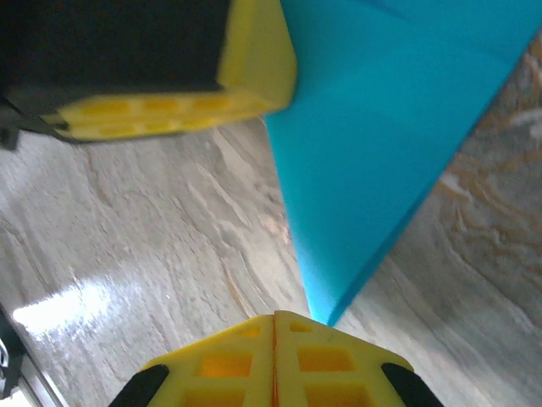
Input: how far r the fingers from the blue paper seen at (400, 78)
(in centimetres)
Output: 7.7 centimeters
